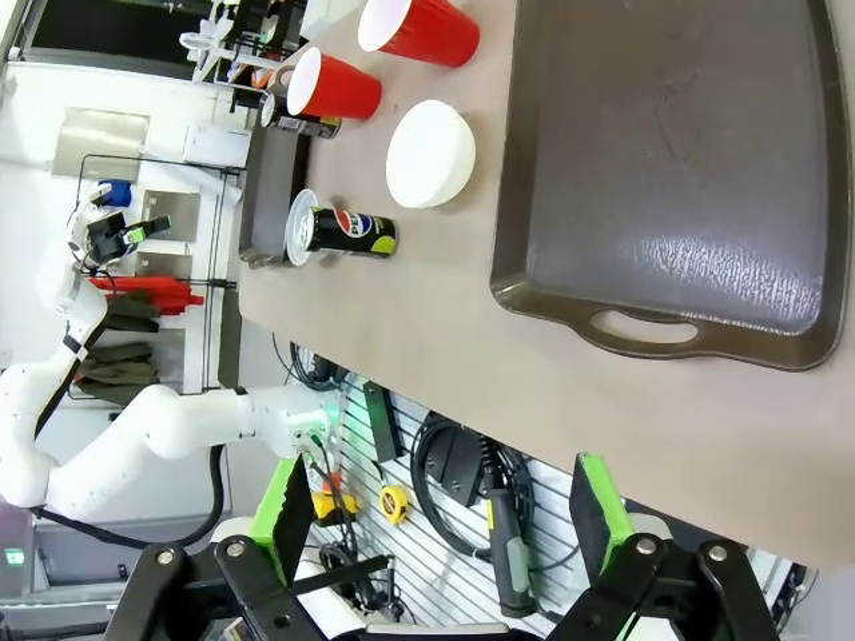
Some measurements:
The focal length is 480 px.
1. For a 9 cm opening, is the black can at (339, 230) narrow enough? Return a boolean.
true
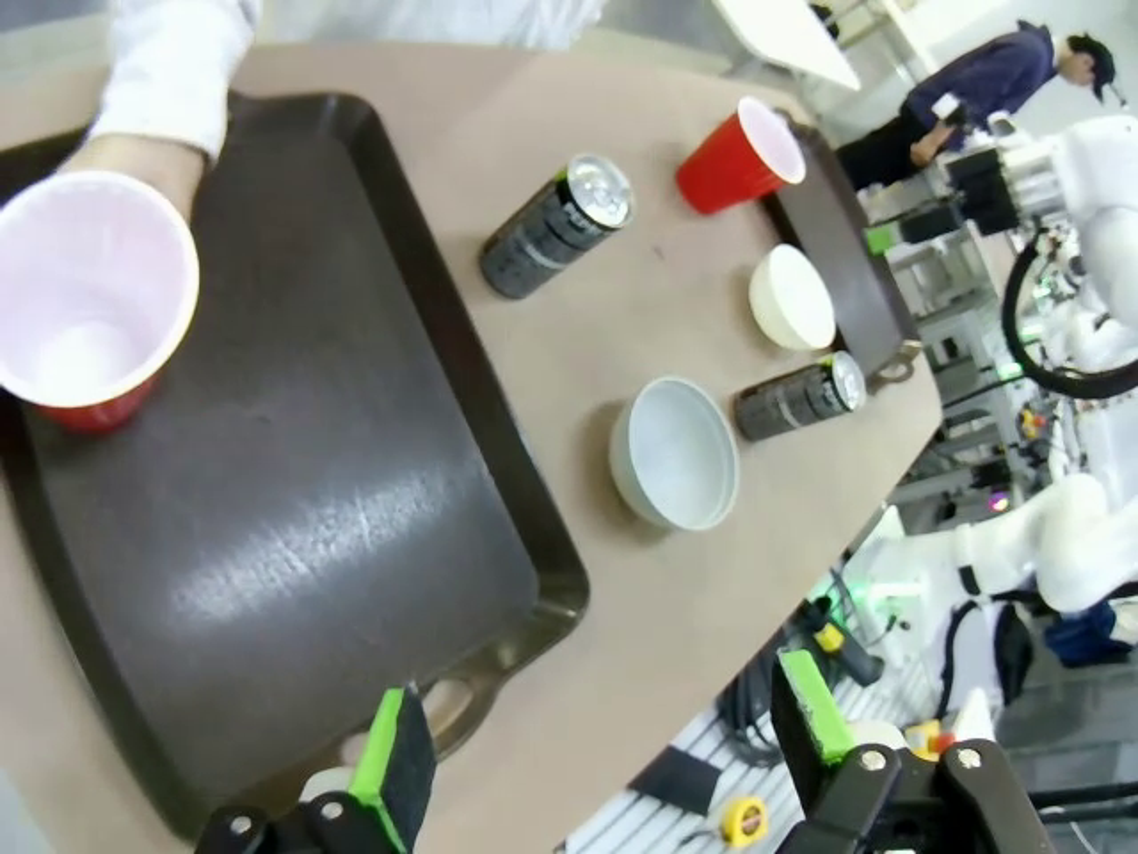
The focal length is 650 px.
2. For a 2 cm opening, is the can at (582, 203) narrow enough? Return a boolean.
false
